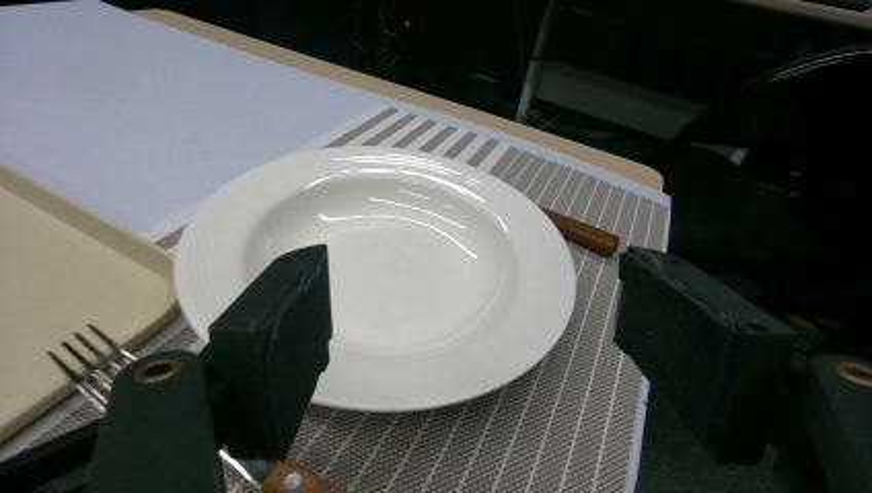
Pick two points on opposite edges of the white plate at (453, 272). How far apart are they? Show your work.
True span ≈ 19.9 cm
Opposite edges: (175, 279), (574, 279)
Span in the image = 574 − 175 = 399 px
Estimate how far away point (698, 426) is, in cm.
7.1
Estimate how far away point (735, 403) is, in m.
0.064
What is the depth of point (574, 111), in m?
1.681
